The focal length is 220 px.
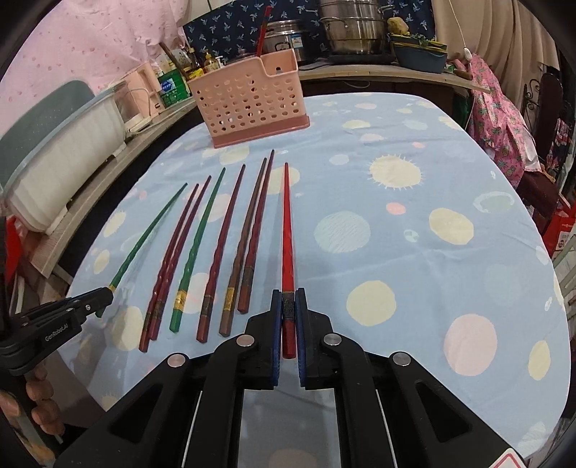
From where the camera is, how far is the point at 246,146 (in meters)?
0.34

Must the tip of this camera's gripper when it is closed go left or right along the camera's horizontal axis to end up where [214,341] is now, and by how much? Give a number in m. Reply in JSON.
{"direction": "left", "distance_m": 0.059}

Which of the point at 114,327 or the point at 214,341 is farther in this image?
the point at 114,327

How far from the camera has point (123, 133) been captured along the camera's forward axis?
43.3 cm

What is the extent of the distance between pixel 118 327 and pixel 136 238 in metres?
0.14

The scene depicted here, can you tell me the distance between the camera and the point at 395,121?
0.31m

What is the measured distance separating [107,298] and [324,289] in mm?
210

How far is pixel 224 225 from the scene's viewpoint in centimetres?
22.7

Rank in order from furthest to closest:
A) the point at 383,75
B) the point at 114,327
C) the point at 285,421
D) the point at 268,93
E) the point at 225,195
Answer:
the point at 383,75 > the point at 268,93 > the point at 225,195 > the point at 114,327 > the point at 285,421

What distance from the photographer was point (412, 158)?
0.769ft

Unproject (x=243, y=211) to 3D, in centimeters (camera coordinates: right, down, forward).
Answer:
(-5.0, -3.4, 24.0)

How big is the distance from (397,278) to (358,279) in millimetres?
31

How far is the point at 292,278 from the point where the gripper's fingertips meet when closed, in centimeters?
1.7

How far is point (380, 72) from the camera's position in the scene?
1.726ft

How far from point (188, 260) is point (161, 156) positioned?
40.6 cm

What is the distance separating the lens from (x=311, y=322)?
8.3cm

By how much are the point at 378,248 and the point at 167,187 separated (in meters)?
0.34

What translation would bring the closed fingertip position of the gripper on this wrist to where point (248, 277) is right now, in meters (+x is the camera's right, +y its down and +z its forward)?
(-0.034, -0.008, 0.048)

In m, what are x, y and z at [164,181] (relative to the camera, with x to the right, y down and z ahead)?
(-0.227, -0.110, 0.352)

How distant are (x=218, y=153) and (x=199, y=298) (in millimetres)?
277

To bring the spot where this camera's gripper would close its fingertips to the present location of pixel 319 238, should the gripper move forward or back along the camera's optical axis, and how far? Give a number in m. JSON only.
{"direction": "forward", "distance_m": 0.063}

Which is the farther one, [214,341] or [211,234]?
[211,234]

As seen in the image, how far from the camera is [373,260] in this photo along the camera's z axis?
16.6 centimetres

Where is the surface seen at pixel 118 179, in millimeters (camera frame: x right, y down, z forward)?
(-402, -148, 398)

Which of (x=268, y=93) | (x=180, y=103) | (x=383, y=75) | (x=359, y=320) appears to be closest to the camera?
(x=359, y=320)

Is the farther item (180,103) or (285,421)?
(180,103)

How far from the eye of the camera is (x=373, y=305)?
0.471 ft
